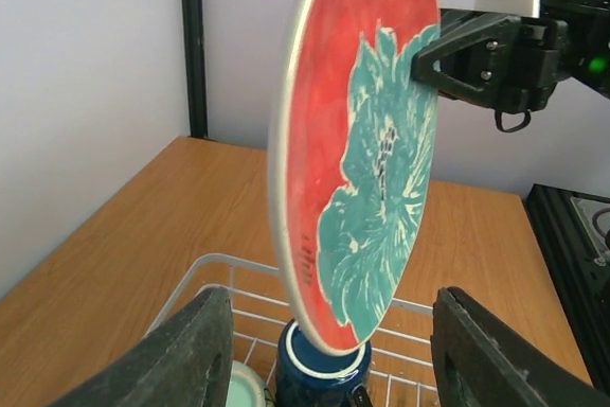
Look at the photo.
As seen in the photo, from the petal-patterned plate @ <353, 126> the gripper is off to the left.
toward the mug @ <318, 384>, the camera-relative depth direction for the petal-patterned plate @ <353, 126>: farther
